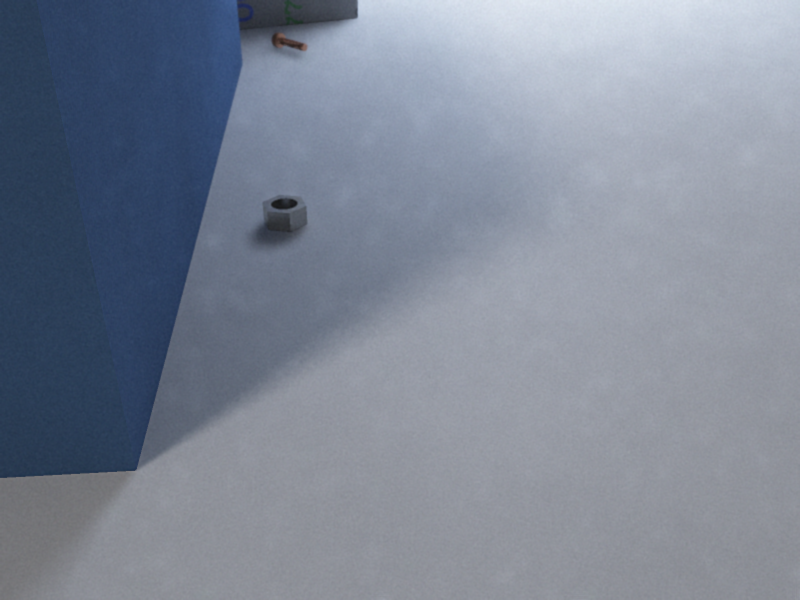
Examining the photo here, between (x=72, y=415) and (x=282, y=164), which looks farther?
(x=282, y=164)

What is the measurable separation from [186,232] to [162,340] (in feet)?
0.165

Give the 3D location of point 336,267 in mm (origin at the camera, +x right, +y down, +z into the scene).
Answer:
(-19, -10, 255)

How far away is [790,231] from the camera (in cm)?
27.5

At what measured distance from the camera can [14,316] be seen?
15.9 cm

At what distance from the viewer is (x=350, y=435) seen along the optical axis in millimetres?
190

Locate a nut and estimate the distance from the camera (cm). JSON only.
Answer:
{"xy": [285, 213], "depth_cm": 27.1}

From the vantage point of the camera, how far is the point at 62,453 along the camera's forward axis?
176 mm

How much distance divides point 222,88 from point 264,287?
0.138 m

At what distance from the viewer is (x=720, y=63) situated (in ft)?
1.434

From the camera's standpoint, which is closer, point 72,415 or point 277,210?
point 72,415

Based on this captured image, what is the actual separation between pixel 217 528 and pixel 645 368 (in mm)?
110

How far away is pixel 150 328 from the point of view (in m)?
0.199

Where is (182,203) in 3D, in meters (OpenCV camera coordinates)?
(-0.063, -0.028, 0.248)

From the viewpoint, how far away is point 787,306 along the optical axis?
0.775 ft

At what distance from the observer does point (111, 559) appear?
0.524 feet

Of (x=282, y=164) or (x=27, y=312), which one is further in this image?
(x=282, y=164)

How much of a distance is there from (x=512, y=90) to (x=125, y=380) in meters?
0.274
